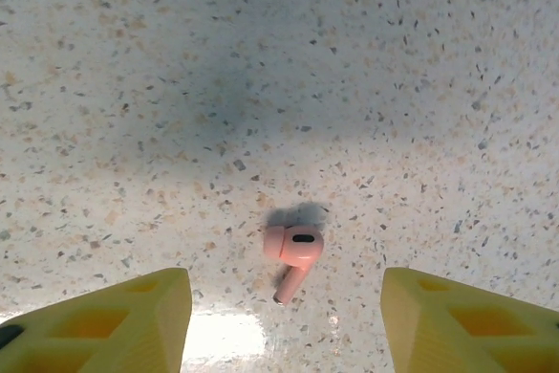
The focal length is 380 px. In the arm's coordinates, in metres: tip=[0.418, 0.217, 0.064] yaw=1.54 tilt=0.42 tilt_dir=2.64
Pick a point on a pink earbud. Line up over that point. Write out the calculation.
Pink earbud: pixel (296, 246)
Where the gripper would land: (259, 229)
Error right in the image ≈ 0.011 m
Error up in the image ≈ -0.004 m
Image right, in the arm's axes = (cos(yaw), sin(yaw)) = (cos(1.54), sin(1.54)) = (0.031, 1.000)
Image up, in the arm's axes = (-sin(yaw), cos(yaw)) = (-1.000, 0.031)
Move = error right · image right + error up · image up = 0.011 · (0.031, 1.000) + (-0.004) · (-1.000, 0.031) = (0.004, 0.011) m
New position = tip + move = (0.418, 0.217) + (0.004, 0.011) = (0.422, 0.228) m
Length of the move = √(0.004² + 0.011²) = 0.012 m
Lined up before the move (within 0.02 m)? 0.012 < 0.02, so yes
